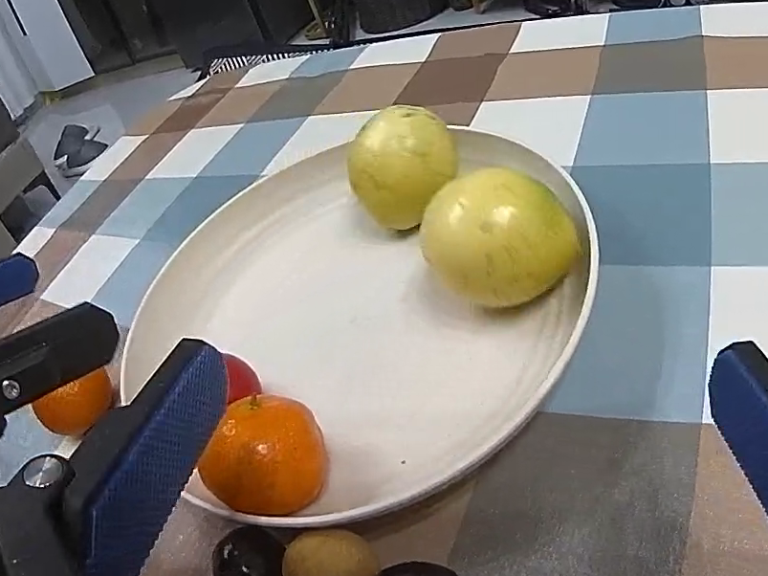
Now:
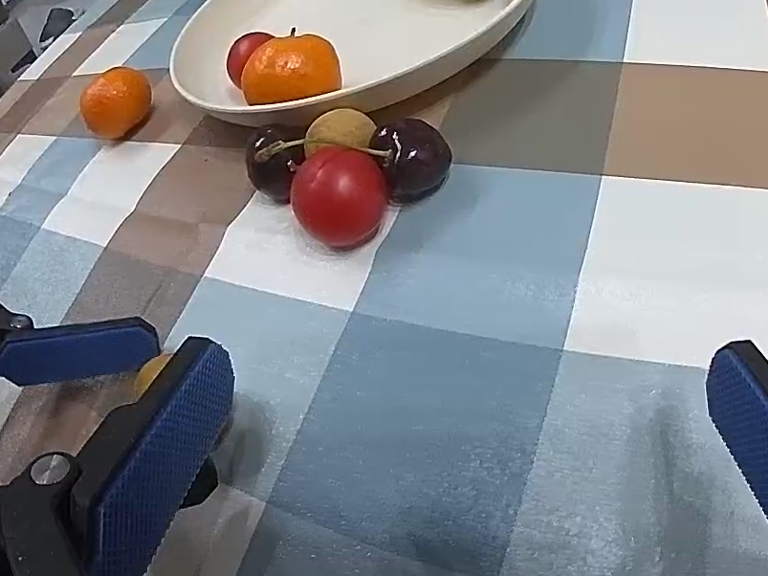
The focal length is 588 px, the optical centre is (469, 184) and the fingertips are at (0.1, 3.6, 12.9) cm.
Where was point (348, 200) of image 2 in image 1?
out of view
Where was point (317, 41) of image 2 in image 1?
[291, 413]
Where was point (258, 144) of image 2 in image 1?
[226, 556]
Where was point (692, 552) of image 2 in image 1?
out of view
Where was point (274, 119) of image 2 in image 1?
[235, 525]
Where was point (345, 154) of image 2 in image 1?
out of view
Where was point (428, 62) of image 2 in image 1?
[445, 469]
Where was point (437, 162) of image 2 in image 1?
out of view
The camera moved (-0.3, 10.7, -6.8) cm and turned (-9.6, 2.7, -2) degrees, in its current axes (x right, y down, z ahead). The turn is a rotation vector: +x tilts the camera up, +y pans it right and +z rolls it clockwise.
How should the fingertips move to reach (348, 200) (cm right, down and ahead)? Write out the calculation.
Same point in image 1: out of view, so can't triangulate
Depth by eye ≈ 19.6 cm
Right of the camera = (x - centre x) × depth / focal length = (348 - 469) × 19.6 / 588 = -4.0 cm
Down from the camera = (y - centre y) × depth / focal length = (200 - 184) × 19.6 / 588 = 0.5 cm
From the fingertips = (right, down, depth) - fingertips = (-4.0, 0.5, 19.6) - (0.1, 3.6, 12.9) = (-4.1, -3.1, 6.7) cm
Would the fingertips close on that exact spot? no
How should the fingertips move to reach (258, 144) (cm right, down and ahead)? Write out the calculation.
Same point in image 1: (226, 556)
Lens distortion: too large to triangulate
Depth by eye ≈ 22.5 cm
Right of the camera ≈ -8.5 cm
Down from the camera ≈ -1.6 cm
From the fingertips = (right, down, depth) - fingertips = (-8.5, -1.6, 22.5) - (0.1, 3.6, 12.9) = (-8.6, -5.2, 9.6) cm
Would the fingertips close on that exact spot? no
